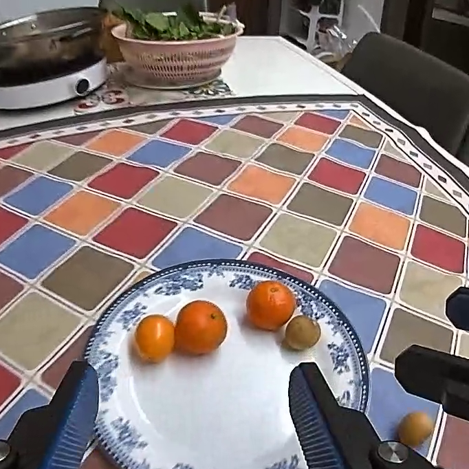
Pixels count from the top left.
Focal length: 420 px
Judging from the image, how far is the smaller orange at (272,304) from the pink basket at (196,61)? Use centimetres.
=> approx. 52.2 cm
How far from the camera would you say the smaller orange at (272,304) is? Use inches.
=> approx. 12.9 in
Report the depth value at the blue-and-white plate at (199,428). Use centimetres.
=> approx. 28.2 cm
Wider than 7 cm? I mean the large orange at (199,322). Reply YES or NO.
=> NO
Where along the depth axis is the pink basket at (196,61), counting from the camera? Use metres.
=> approx. 0.677 m
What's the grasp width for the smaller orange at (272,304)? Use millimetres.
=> approx. 40 mm
